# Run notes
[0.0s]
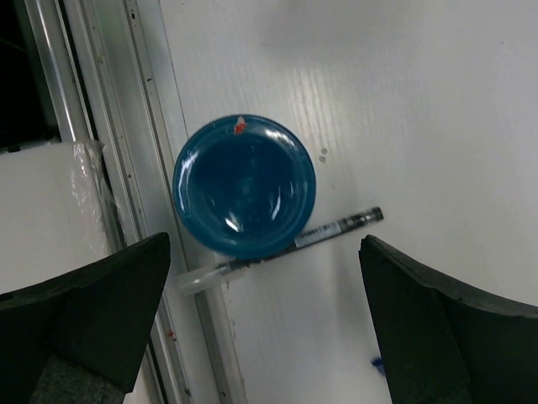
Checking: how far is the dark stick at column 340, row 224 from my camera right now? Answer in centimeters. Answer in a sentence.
The distance between the lens and the dark stick at column 340, row 224 is 21.1 centimeters.
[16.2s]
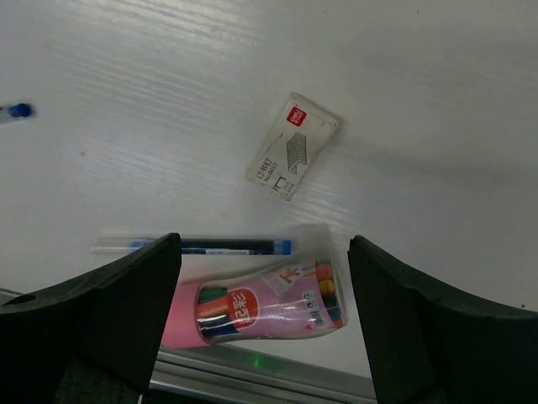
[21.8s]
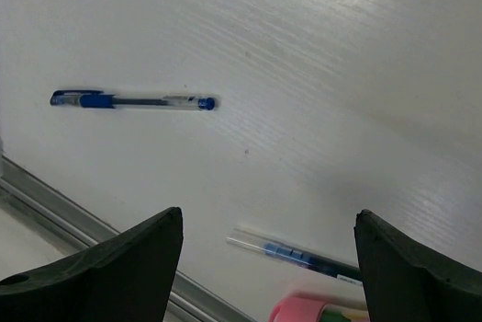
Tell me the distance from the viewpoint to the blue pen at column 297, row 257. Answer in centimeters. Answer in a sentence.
Seen from the camera, the blue pen at column 297, row 257 lies at a depth of 25.0 centimeters.
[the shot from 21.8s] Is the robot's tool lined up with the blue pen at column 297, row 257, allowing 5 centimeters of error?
no
